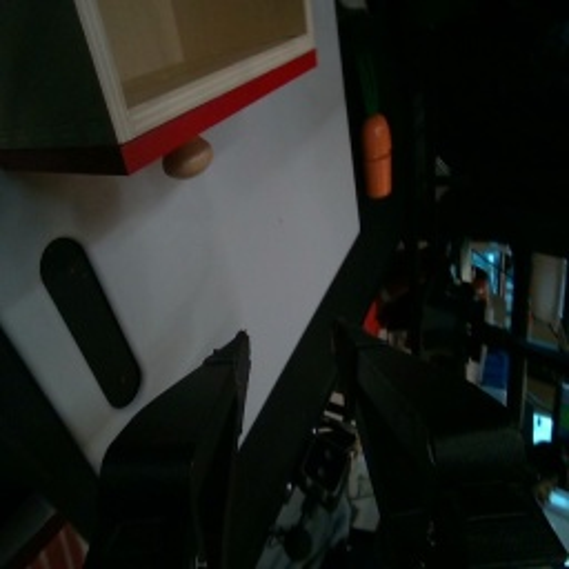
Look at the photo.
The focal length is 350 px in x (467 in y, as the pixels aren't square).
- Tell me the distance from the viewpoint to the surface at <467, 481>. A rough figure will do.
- The camera is 7 centimeters from the surface at <467, 481>.
